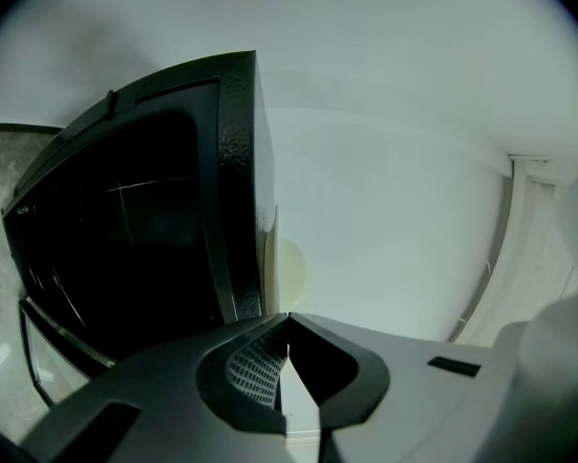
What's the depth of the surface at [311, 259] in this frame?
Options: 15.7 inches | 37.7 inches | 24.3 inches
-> 24.3 inches
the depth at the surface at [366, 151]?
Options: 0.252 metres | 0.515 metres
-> 0.515 metres
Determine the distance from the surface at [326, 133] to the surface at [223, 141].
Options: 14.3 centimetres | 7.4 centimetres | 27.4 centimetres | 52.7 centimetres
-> 52.7 centimetres
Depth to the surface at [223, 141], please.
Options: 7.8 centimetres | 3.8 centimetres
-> 7.8 centimetres
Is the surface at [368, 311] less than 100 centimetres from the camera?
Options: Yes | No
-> Yes
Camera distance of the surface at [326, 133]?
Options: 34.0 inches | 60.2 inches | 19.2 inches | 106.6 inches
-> 19.2 inches
